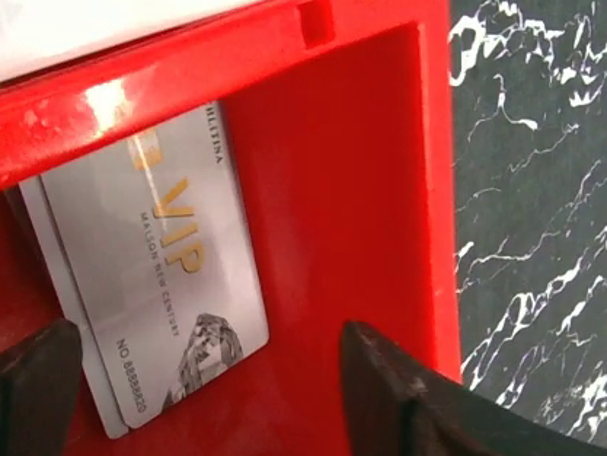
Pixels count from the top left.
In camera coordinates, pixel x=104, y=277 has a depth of 15.7 cm.
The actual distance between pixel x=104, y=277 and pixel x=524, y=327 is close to 27.6 cm.
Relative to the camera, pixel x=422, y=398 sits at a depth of 9.4 cm.
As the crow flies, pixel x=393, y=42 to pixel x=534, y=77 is 21.1 cm.
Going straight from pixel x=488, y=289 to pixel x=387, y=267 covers 18.9 cm.
